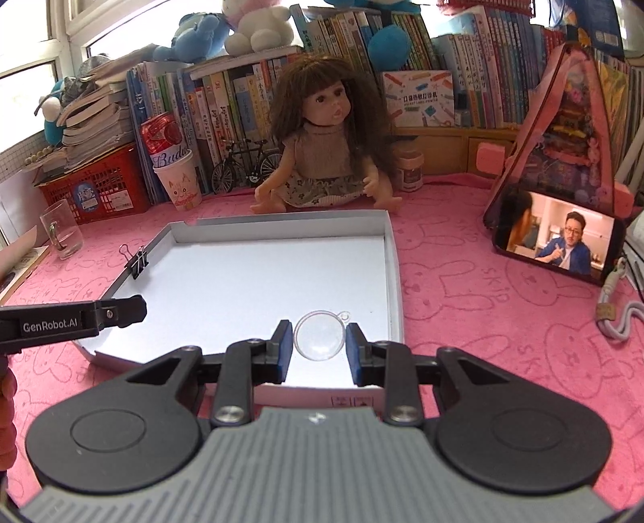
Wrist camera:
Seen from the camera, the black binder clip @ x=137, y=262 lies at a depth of 0.325 meters.
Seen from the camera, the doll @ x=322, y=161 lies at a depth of 0.429 meters.
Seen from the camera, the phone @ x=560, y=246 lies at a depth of 0.256 meters.
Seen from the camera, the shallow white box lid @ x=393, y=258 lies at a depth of 0.279 meters.
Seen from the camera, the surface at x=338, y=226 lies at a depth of 0.364 meters.
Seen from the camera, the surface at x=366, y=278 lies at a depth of 0.302 meters.
